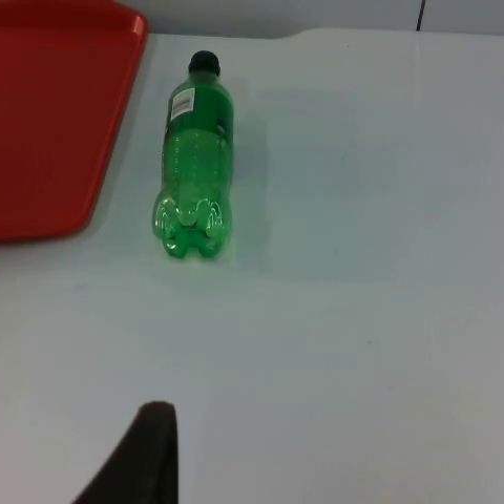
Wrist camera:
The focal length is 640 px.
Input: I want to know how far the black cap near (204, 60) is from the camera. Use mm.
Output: 614
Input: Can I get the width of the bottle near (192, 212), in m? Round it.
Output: 0.06
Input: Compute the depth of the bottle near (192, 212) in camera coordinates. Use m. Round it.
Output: 0.48
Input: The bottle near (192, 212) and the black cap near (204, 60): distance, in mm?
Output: 207
